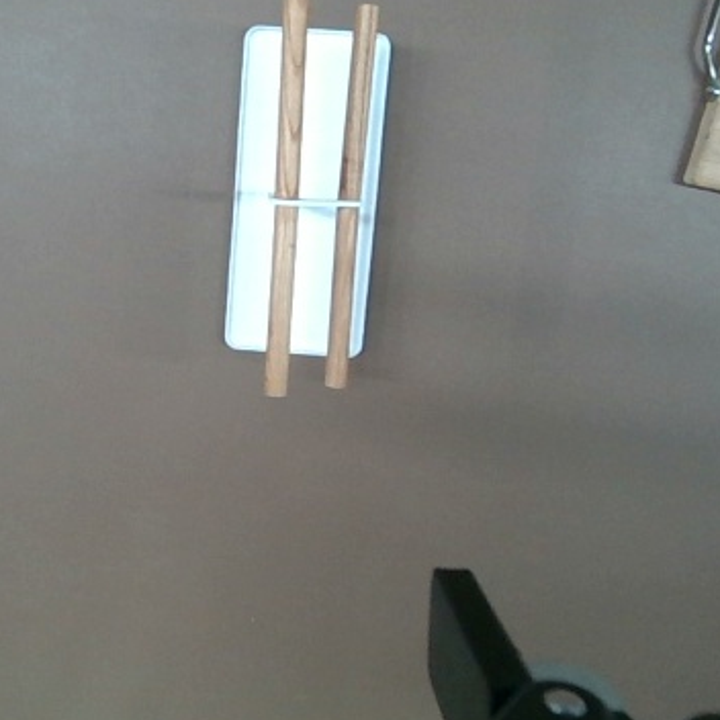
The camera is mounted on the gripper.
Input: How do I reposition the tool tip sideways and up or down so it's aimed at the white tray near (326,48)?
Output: 6.2 centimetres right; 20.7 centimetres up
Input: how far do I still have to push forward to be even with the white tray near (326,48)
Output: ~38.4 centimetres
